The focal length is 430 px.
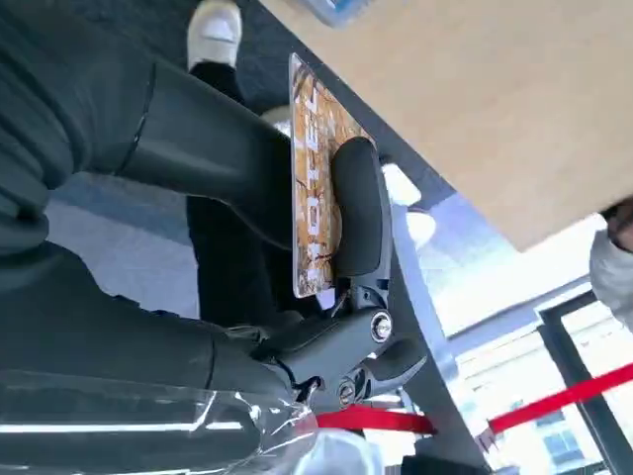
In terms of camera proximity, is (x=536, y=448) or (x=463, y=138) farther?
(x=536, y=448)

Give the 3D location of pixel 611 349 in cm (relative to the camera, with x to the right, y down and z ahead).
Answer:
(213.2, 81.3, 290.9)

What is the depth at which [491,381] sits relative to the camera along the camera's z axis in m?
3.352

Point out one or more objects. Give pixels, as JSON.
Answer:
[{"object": "card", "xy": [315, 183]}]

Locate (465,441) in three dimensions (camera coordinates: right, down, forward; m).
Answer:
(0.361, 0.495, 1.003)

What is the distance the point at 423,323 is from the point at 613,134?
89.2cm

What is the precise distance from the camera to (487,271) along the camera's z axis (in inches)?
93.12

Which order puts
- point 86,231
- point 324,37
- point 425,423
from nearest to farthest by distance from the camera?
point 324,37 → point 425,423 → point 86,231

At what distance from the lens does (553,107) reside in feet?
1.120

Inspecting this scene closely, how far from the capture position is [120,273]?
158.9cm

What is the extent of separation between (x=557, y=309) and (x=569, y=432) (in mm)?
876

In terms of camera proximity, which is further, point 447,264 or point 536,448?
point 536,448

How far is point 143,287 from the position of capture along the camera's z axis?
5.549 ft

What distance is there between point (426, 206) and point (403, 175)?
0.973 feet

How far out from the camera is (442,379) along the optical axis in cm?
107.9

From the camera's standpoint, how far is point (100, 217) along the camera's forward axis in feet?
4.444

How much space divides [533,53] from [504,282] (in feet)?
8.211

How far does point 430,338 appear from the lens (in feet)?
3.856
